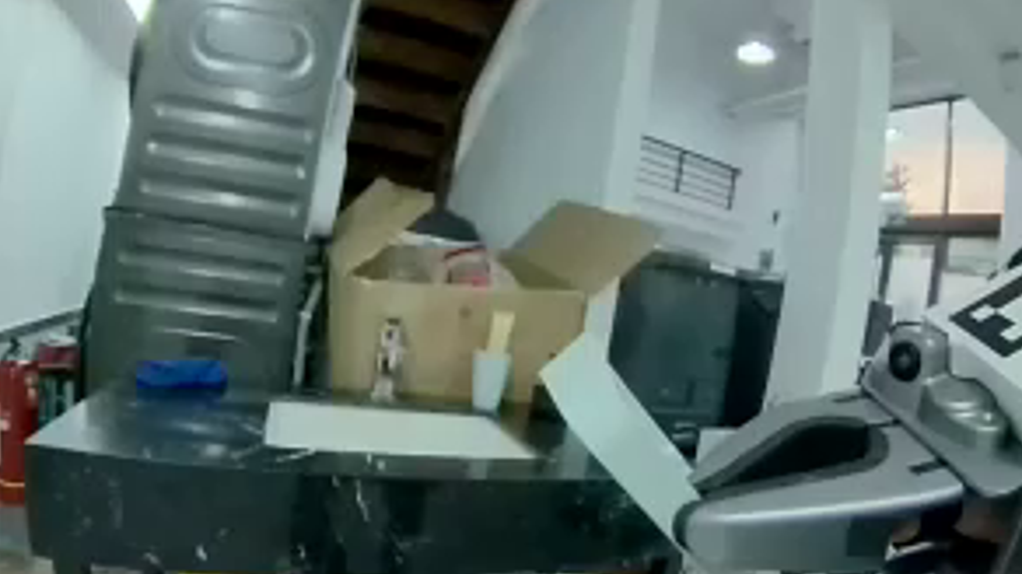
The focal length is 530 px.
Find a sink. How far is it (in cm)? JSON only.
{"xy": [397, 428], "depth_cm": 87.5}
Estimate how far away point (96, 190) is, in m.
3.542
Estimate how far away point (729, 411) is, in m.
1.965
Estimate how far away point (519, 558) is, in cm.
71.8
